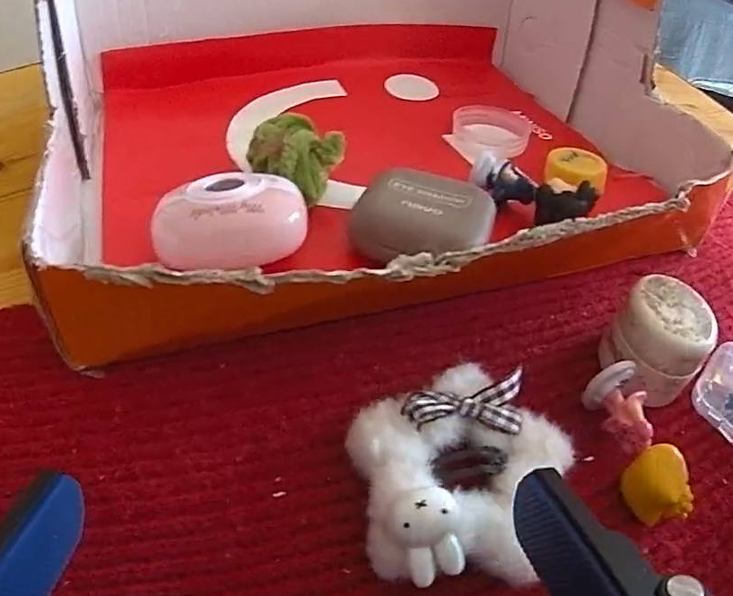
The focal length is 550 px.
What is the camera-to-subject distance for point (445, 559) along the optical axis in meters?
0.115

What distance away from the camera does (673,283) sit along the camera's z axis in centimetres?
16.7

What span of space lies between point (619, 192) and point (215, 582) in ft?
0.775

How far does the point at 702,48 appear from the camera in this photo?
0.858m

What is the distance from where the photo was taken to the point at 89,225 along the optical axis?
19.6 cm

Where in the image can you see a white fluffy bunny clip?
(453, 487)

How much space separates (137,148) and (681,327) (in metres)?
0.239

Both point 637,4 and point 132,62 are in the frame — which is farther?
point 132,62

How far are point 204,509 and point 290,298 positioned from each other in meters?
0.059

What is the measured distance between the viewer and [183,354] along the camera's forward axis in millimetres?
162

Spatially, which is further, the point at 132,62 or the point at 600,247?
the point at 132,62

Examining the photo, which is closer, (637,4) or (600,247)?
(600,247)

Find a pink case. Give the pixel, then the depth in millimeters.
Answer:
(229,221), 161 millimeters

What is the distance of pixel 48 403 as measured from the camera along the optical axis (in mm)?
142

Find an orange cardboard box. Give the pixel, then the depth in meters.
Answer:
(207,307), 0.137 meters

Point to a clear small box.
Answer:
[731, 391]

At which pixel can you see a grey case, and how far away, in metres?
[421,216], 0.182 metres

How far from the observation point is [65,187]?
177mm

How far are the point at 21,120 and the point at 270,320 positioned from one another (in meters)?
0.241

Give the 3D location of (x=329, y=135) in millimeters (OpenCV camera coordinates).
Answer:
(-13, -64, 210)

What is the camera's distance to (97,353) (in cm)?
14.7

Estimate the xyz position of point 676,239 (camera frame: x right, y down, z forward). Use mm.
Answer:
(141, -27, 220)

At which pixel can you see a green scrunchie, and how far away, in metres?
(296,144), 0.202 metres
